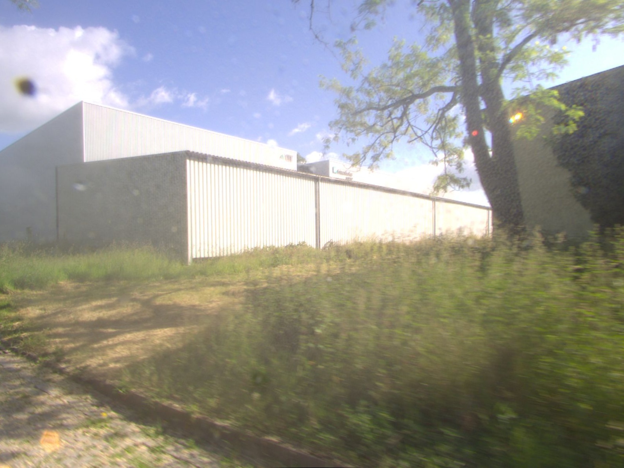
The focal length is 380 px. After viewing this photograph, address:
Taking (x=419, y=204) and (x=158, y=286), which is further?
(x=419, y=204)

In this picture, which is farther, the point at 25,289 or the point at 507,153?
the point at 25,289

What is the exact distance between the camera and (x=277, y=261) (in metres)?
14.7

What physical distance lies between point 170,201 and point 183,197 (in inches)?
36.0

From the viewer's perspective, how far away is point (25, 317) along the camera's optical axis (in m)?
7.21

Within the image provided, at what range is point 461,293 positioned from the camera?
3930mm

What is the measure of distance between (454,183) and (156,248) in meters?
10.5

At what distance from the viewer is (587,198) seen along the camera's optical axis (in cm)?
918

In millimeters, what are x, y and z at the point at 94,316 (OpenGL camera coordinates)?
(-3916, -1427, -6931)

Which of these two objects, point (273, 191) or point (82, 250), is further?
point (273, 191)

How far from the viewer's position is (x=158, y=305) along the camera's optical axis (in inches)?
297

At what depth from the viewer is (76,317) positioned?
6.81 meters

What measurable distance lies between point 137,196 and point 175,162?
10.6ft

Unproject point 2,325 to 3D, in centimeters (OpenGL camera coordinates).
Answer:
(-535, -153, -665)

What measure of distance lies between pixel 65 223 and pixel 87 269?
45.6ft

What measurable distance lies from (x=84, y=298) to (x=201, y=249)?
21.5 ft

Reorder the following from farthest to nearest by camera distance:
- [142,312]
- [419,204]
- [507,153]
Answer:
[419,204] → [507,153] → [142,312]

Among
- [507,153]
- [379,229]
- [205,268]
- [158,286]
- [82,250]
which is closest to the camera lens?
[507,153]

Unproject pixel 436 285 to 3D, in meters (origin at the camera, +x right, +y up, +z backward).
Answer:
(1.27, -0.51, -3.88)

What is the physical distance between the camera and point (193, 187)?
14614mm

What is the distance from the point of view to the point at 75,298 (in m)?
8.72

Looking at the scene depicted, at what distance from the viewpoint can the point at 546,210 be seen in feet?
32.1

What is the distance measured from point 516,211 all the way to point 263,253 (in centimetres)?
972
